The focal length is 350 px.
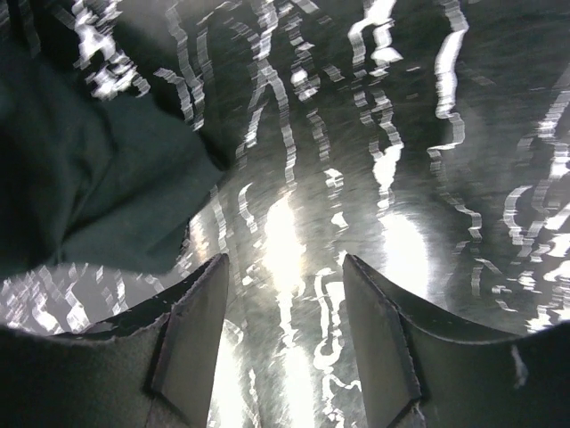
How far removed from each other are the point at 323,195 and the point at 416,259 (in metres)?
0.08

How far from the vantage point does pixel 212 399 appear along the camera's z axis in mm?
378

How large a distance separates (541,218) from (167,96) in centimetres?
27.7

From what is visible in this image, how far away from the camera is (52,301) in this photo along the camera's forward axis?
1.323ft

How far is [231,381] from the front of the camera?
35.9cm

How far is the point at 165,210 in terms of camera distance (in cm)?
28.8

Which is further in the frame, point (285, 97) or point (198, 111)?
point (198, 111)

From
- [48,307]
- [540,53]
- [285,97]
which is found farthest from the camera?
[48,307]

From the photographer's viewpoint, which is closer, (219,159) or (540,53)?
(540,53)

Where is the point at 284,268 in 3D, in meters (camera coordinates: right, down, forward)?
(-0.003, 0.042, 0.292)

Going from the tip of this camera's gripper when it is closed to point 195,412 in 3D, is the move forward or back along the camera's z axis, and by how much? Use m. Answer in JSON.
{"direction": "back", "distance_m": 0.051}

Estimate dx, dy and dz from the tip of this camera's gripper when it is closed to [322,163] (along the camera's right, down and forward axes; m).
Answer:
(0.026, -0.058, 0.103)

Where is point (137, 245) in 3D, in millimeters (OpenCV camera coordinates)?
(-134, 25, 309)

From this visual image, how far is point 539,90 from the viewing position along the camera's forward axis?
0.20 meters

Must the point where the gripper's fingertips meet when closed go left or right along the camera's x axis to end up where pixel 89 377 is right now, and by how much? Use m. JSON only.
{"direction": "left", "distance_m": 0.028}

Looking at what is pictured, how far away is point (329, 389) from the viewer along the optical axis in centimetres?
32.2

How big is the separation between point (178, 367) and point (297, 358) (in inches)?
10.11

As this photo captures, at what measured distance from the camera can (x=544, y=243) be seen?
0.23 m

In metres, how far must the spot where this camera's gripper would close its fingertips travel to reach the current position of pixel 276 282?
0.15

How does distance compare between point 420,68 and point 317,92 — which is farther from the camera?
point 317,92

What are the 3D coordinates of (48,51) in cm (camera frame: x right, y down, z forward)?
(-20.0, -13.9, 28.8)

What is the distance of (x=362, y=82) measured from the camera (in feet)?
0.74

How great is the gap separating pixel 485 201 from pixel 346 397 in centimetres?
21.3

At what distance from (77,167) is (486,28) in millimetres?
310

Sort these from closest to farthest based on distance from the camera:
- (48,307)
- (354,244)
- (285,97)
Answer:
1. (285,97)
2. (354,244)
3. (48,307)

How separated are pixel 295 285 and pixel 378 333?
203 millimetres

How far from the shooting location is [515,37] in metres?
0.19
